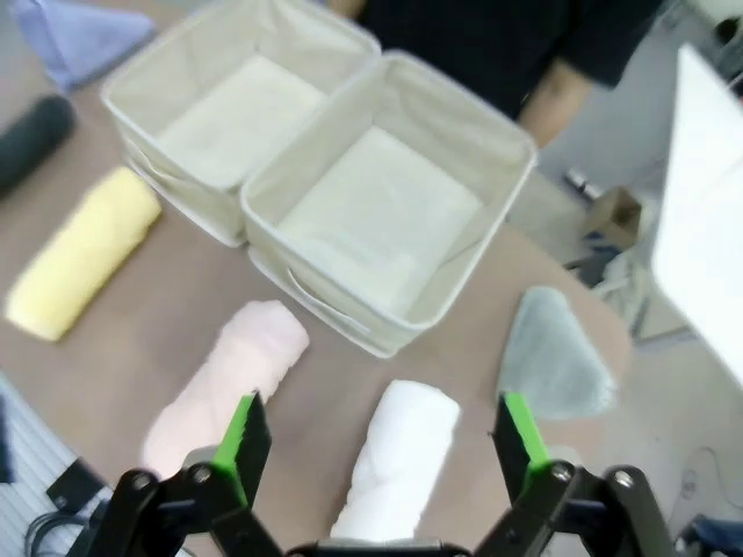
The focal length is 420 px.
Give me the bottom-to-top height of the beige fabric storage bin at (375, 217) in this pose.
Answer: about 14.5 cm
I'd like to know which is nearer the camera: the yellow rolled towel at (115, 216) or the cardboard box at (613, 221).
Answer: the yellow rolled towel
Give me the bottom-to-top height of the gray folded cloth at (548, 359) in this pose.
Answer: about 19.1 cm
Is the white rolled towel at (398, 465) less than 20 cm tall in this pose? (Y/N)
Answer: Y
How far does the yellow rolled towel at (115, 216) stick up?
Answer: about 8.0 cm
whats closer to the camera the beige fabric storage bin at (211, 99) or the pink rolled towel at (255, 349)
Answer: the pink rolled towel
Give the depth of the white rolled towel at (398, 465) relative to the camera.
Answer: about 39.6 cm
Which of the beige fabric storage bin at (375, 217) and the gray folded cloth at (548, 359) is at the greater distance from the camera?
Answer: the beige fabric storage bin
